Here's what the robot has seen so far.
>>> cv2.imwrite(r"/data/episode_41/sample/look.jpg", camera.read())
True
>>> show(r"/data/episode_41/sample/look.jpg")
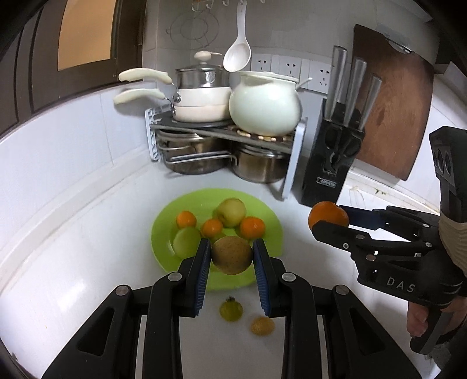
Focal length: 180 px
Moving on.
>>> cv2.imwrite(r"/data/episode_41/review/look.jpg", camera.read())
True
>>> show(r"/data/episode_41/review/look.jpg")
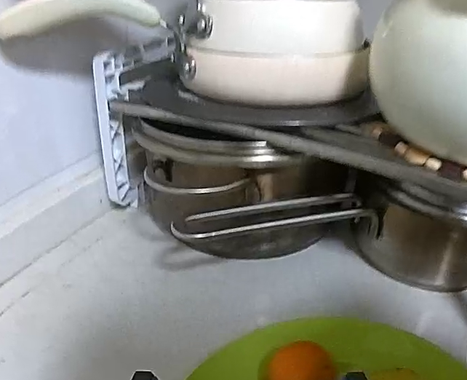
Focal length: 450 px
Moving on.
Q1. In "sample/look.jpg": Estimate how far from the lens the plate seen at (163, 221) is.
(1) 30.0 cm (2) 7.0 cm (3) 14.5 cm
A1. 1

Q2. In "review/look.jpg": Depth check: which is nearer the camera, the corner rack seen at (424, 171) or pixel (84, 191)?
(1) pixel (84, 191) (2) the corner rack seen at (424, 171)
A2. 2

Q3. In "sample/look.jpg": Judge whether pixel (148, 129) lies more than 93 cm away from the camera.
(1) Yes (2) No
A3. 2

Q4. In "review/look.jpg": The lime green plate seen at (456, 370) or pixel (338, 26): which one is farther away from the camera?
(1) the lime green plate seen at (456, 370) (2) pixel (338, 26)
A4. 2

